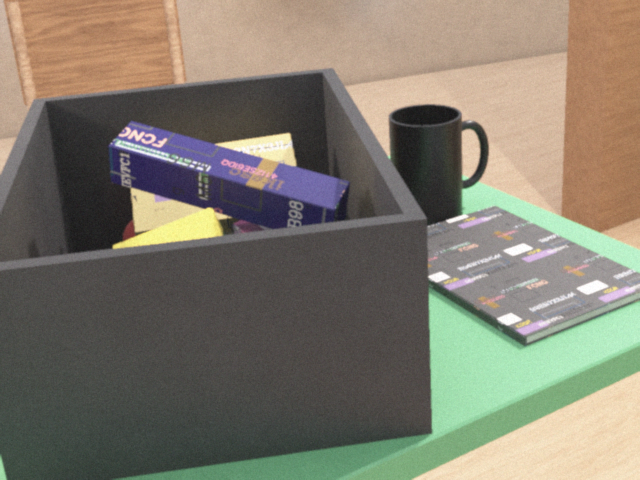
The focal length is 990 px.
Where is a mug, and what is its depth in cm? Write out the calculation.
Position in the image: (434, 157)
Edges: (425, 104), (460, 215)
Span in pixels = √((460 - 425)² + (215 - 104)²) = 116 px
True span ≈ 12.5 cm
Depth = focal length × true span / span in pixels = 990 × 12.5 / 116 = 106.7 cm
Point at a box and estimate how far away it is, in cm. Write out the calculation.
Position in the image: (225, 179)
Edges: (109, 149), (345, 215)
Span in pixels = √((345 - 109)² + (215 - 149)²) = 245 px
True span ≈ 19.9 cm
Depth = focal length × true span / span in pixels = 990 × 19.9 / 245 = 80.4 cm
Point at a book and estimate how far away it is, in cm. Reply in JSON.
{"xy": [523, 275], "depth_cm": 90.8}
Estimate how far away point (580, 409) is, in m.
2.107
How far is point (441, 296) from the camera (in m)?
0.902
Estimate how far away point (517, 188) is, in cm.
325.2
